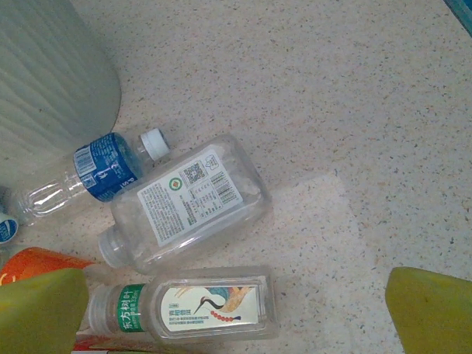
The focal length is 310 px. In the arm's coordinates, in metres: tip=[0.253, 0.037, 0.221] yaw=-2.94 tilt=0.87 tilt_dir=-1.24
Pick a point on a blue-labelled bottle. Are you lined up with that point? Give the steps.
Blue-labelled bottle: at (108, 164)
Going straight down, the gripper lands at: (266, 291)
Gap right in the image: about -0.146 m
Gap up in the image: about 0.117 m
Image right, in the arm's axes = (cos(yaw), sin(yaw)) = (cos(-2.94), sin(-2.94)) = (-0.980, -0.200)
Image up, in the arm's axes = (-sin(yaw), cos(yaw)) = (0.200, -0.980)
Move = gap right * image right + gap up * image up = -0.146 * (-0.980, -0.200) + 0.117 * (0.200, -0.980) = (0.166, -0.085) m
New position = tip + move = (0.253, 0.037) + (0.166, -0.085) = (0.419, -0.048) m
Length of the move = sqrt(0.166^2 + (-0.085)^2) = 0.186 m
Lined up (within 0.02 m)? 0.186 >= 0.02, so no
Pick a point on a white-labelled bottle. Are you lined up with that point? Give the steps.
White-labelled bottle: at (209, 191)
Going straight down, the gripper lands at: (266, 291)
Gap right in the image: about -0.047 m
Gap up in the image: about 0.085 m
Image right, in the arm's axes = (cos(yaw), sin(yaw)) = (cos(-2.94), sin(-2.94)) = (-0.980, -0.200)
Image up, in the arm's axes = (-sin(yaw), cos(yaw)) = (0.200, -0.980)
Move = gap right * image right + gap up * image up = -0.047 * (-0.980, -0.200) + 0.085 * (0.200, -0.980) = (0.063, -0.074) m
New position = tip + move = (0.253, 0.037) + (0.063, -0.074) = (0.316, -0.037) m
Length of the move = sqrt(0.063^2 + (-0.074)^2) = 0.097 m
Lined up (within 0.02 m)? 0.097 >= 0.02, so no
